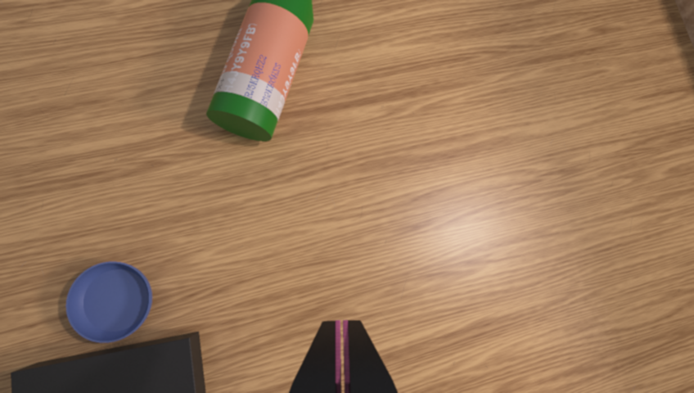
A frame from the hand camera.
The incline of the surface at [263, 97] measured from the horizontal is 32°.
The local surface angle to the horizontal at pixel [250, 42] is 21°.
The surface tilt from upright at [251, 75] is 88°.
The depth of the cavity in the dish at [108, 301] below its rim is 0.012 metres.
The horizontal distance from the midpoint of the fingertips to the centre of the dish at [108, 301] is 0.144 metres.
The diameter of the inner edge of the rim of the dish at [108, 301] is 0.053 metres.
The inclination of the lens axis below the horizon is 77°.
